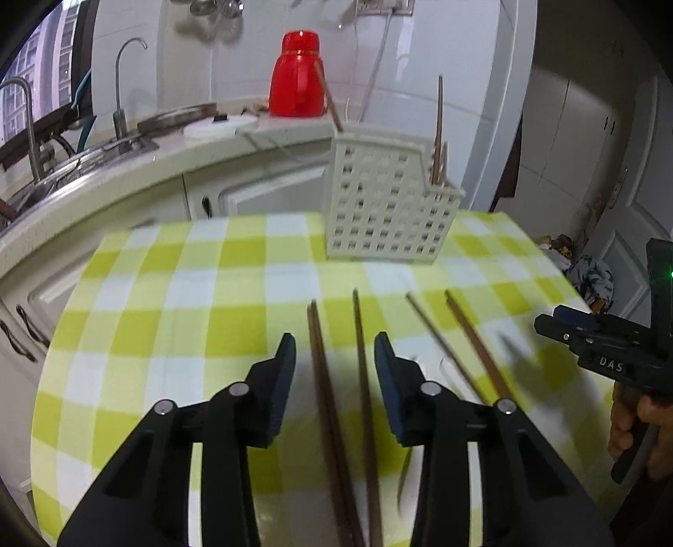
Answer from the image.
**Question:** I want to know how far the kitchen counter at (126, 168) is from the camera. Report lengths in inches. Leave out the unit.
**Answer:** 10.7

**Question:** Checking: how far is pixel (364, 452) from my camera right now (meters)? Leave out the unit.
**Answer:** 0.155

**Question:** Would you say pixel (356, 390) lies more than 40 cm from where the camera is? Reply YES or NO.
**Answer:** NO

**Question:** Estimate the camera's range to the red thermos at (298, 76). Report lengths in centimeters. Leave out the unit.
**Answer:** 43.8

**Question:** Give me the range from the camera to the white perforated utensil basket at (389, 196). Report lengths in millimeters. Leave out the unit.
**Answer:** 250

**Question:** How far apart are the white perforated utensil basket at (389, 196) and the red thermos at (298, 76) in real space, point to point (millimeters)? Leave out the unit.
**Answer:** 425

